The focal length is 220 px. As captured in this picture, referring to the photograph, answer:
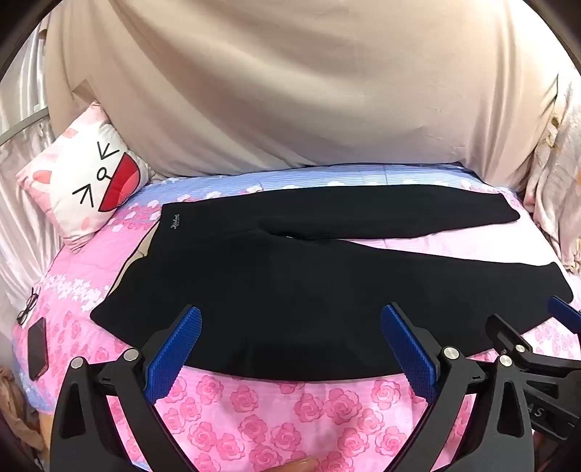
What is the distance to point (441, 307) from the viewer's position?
0.243 metres

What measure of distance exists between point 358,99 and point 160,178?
2.028ft

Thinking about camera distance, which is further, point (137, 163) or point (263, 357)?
point (137, 163)

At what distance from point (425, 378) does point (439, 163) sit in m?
0.649

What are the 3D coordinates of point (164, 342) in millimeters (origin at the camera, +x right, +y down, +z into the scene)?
(-53, 41, 76)

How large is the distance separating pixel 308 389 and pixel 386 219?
0.304 m

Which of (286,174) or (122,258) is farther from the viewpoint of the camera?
(286,174)

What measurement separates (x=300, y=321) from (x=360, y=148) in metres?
0.397

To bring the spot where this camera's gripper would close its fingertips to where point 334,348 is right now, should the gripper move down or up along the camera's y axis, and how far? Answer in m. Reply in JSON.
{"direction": "down", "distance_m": 0.081}

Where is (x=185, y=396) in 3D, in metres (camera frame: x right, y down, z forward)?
(-0.120, 0.172, 0.190)

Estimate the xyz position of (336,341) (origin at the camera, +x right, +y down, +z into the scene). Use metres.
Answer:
(0.050, 0.110, 0.232)

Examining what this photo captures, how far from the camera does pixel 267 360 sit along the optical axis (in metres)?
0.221

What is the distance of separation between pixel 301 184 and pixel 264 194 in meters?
0.100

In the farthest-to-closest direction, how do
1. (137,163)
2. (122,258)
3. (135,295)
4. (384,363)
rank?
(137,163) > (122,258) > (135,295) > (384,363)

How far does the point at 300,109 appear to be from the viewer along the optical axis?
14.98 inches

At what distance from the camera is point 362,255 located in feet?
1.052

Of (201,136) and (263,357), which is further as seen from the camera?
(201,136)

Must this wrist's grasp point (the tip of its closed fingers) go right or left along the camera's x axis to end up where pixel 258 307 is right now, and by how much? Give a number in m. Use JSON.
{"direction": "left", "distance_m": 0.041}

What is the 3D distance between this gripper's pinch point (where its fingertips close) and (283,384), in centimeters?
13.6

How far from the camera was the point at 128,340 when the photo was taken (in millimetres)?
231

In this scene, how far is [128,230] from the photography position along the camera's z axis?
44.7 centimetres

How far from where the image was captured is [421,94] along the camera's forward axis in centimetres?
32.5

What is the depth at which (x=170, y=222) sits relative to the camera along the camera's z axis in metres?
0.431

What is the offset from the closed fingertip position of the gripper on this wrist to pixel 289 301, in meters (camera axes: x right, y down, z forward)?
(-0.003, 0.037, 0.143)

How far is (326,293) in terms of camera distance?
10.99 inches

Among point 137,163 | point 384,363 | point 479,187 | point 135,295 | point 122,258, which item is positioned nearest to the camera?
point 384,363

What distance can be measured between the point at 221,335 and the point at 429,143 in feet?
1.871
